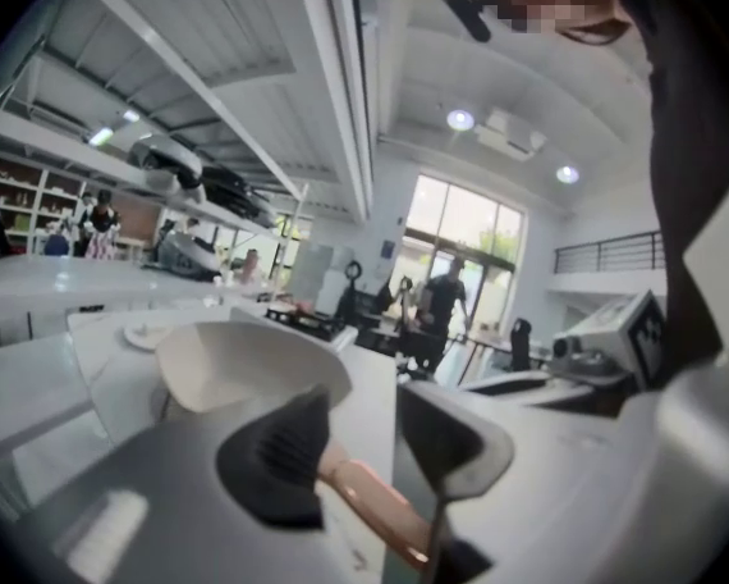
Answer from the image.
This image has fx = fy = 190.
A string stretched from the spot at pixel (x=446, y=293) to the spot at pixel (x=490, y=293) would measure 3.5m.
The spot at pixel (x=490, y=293) sits deeper in the scene than the spot at pixel (x=276, y=237), by 3.3m.
Ranking the spot at pixel (x=500, y=162) and the spot at pixel (x=446, y=293) by depth, the farther comes out as the spot at pixel (x=500, y=162).
Along the camera's viewing axis, the spot at pixel (x=517, y=273) is 4.5m out.
Measured from the camera, the spot at pixel (x=239, y=341) is 0.3m away.
